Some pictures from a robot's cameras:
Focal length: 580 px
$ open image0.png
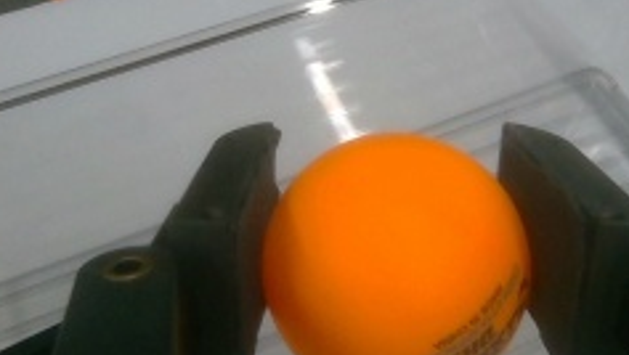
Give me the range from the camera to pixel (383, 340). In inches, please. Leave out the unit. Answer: 3.0
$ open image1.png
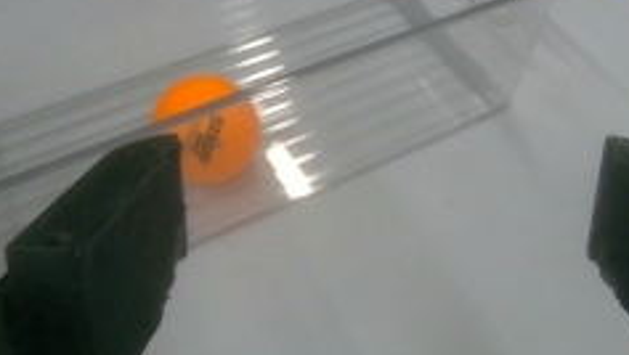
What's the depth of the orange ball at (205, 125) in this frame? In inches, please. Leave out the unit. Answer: 6.8
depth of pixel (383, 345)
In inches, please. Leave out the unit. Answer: 7.9
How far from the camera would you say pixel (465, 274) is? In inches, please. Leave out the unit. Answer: 8.5
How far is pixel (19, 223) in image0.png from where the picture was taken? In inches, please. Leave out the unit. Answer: 7.3
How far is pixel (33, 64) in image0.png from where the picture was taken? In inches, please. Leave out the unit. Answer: 8.7
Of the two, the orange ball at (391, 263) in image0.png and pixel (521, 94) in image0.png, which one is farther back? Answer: pixel (521, 94) in image0.png
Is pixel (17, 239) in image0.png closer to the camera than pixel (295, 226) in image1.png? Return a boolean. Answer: True
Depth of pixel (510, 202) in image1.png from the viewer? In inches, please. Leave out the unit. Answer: 9.1
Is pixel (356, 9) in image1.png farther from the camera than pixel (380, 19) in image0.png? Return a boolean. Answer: True
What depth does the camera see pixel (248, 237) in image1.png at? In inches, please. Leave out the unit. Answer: 8.8
